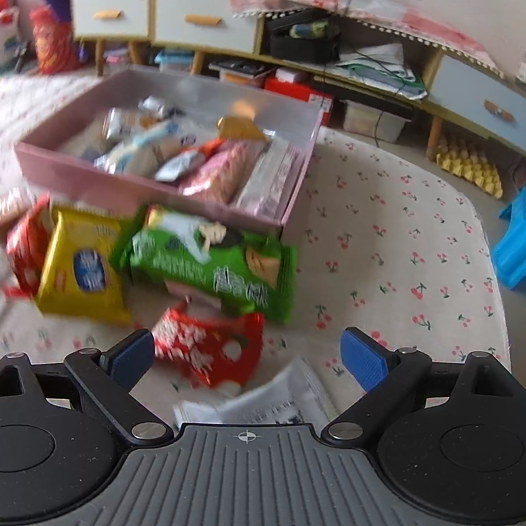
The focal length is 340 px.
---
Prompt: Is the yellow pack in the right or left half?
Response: left

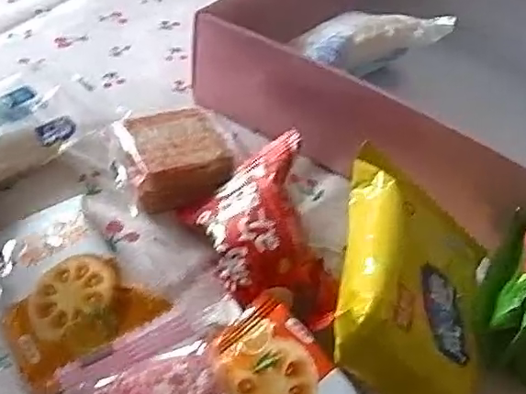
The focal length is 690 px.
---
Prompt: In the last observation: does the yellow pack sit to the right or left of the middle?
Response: right

